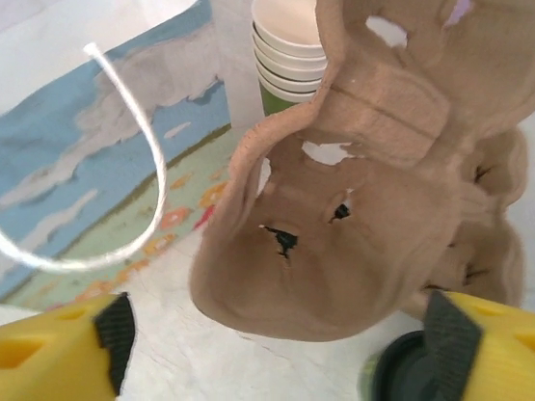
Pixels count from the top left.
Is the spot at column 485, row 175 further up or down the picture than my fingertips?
up
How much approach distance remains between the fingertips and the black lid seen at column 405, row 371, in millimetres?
100 millimetres
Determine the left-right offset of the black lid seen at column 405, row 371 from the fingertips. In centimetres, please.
right by 8.7 centimetres
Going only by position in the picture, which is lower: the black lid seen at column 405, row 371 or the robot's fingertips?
the black lid seen at column 405, row 371
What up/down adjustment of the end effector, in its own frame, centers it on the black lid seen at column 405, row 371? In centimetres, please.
down by 16.0 centimetres
